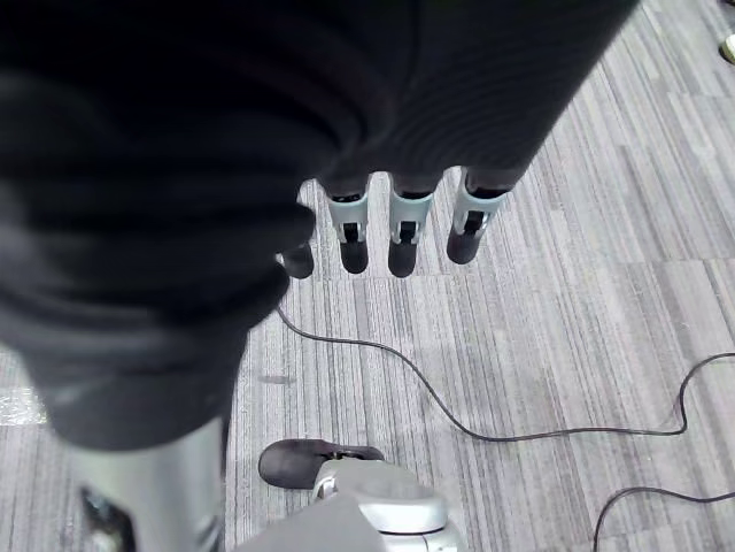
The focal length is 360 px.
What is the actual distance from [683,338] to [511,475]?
1.451ft

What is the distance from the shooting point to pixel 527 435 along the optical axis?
2.042ft

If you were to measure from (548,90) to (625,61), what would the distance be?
1.235 m

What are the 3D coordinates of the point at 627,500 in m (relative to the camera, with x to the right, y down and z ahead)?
(0.466, 0.339, 0.607)

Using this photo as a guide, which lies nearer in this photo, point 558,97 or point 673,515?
point 558,97

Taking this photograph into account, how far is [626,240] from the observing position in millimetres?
760

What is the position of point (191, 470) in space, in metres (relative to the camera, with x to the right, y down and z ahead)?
(-0.031, 0.035, 0.074)

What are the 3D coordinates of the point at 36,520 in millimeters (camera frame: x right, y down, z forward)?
(-445, 320, 523)

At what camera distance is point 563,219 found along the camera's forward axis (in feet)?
2.507

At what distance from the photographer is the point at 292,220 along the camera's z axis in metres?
0.066

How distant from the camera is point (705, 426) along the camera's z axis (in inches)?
25.44

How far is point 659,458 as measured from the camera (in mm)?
627

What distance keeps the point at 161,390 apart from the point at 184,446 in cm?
1.6

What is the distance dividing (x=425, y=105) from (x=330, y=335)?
0.592 metres

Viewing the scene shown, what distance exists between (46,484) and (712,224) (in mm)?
1331

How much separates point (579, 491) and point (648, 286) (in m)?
0.422

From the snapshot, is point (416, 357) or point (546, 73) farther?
point (416, 357)

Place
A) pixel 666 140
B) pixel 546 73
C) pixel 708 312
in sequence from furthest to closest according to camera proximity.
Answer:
pixel 666 140, pixel 708 312, pixel 546 73

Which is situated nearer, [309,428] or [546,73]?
[546,73]

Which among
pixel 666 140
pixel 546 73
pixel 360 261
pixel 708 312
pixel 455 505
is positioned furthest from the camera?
pixel 666 140

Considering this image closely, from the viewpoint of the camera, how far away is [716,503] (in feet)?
2.004

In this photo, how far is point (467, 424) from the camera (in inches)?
24.35

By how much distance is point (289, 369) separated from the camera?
0.623 m
